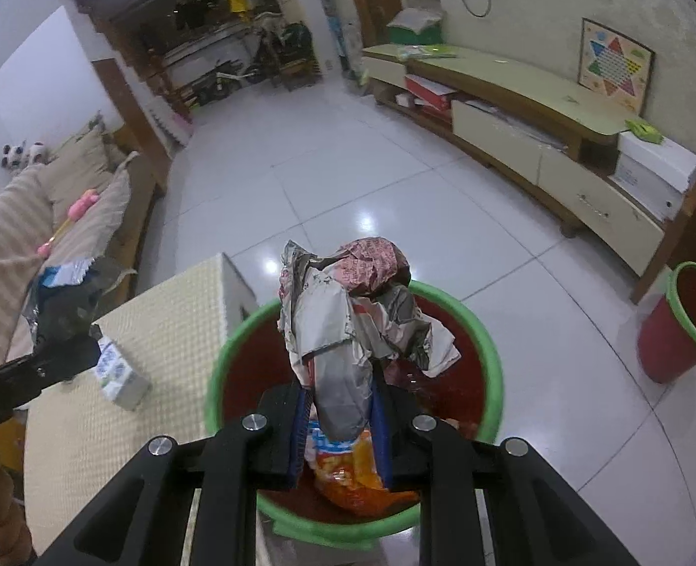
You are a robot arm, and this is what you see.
(1) From where this photo was taken, how far away is point column 151, row 220?
A) 157.3 cm B) 96.3 cm
Solution: A
(2) Which one's nearer, the low TV cabinet at column 536, row 118 or point column 388, row 332?
A) point column 388, row 332 B) the low TV cabinet at column 536, row 118
Solution: A
(3) How far from the camera would you say point column 118, row 434 is?
A) 16.0 cm B) 26.8 cm
Solution: B
(4) distance from camera to point column 266, row 210?
A) 249.7 cm B) 127.1 cm
Solution: B
(5) Camera-to-point column 295, row 222 range?
A) 116.3 cm B) 64.5 cm
Solution: A
(6) whether point column 372, row 195 is farther from the viewer than point column 574, row 212
A) No B) Yes
Solution: B
(7) How far off is point column 574, row 212 from the low TV cabinet at column 536, row 118?
A) 61.3 cm B) 31.6 cm C) 16.3 cm
Solution: B
(8) For the log: distance between point column 151, row 220 and point column 388, row 332?
A) 309.8 cm B) 195.3 cm
Solution: B
